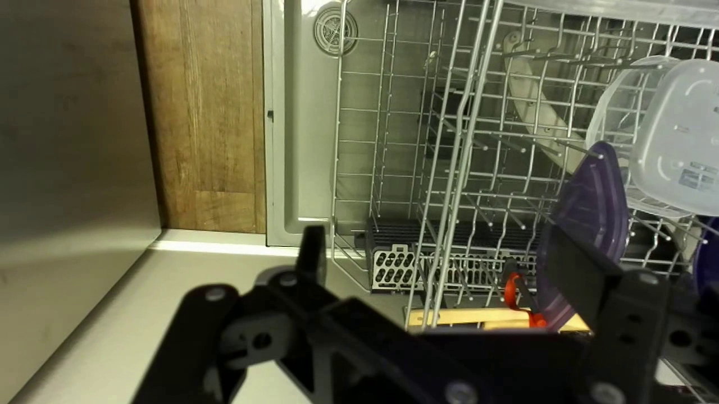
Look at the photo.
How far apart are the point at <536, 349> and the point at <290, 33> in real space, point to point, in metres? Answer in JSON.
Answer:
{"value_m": 0.773}
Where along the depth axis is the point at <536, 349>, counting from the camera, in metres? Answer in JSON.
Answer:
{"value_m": 0.092}
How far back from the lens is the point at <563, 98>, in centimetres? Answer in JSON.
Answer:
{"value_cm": 50.6}
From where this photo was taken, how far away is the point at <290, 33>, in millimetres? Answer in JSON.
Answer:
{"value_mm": 762}
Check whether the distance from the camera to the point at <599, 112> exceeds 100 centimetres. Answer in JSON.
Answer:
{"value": false}
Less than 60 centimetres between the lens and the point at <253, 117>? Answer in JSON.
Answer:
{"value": false}
